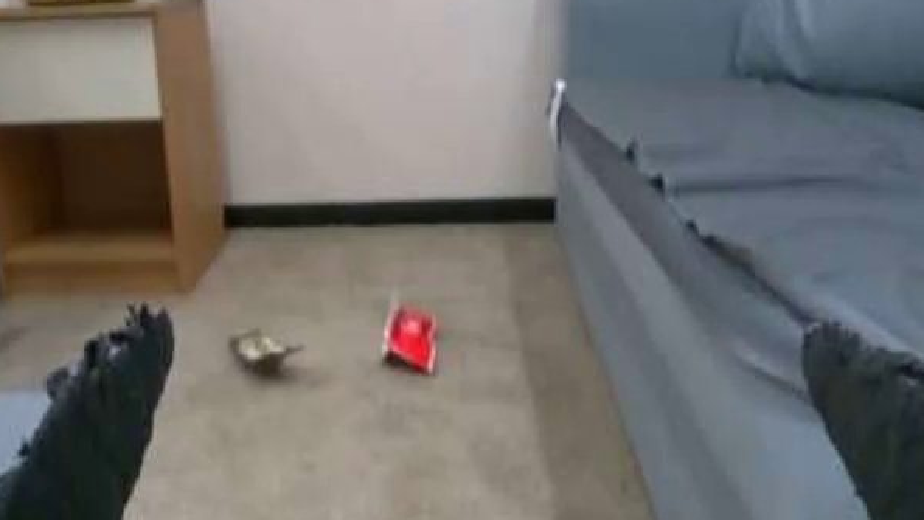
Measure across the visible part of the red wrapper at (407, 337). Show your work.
Real span ≈ 9.6 cm
Opposite edges: (383, 331), (437, 346)
Apparent span = sqrt((437 - 383)^2 + (346 - 331)^2) = 56 px
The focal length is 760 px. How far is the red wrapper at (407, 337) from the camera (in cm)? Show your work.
Distance = focal length * real span / apparent span = 760 * 9.6 / 56 = 130.3 cm
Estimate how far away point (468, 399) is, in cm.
121.0
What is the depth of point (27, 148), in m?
1.658
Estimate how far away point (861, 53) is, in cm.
126.8
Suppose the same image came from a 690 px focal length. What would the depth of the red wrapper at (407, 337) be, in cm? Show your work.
Distance = focal length * real span / apparent span = 690 * 9.6 / 56 = 118.3 cm
